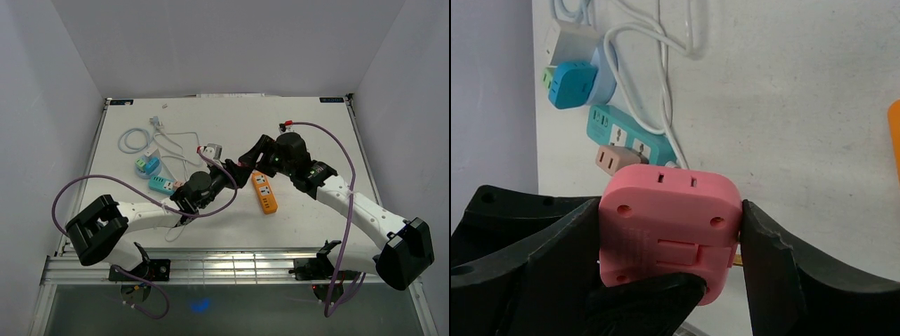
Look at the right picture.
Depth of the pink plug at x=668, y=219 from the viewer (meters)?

~0.136 meters.

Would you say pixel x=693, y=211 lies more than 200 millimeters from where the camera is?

No.

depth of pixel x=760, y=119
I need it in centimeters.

~33.6 centimeters.

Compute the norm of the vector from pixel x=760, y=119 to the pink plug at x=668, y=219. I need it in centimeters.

~22.8 centimeters.

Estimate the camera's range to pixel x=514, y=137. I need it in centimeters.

~74.1 centimeters.

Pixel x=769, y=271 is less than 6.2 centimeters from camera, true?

No.

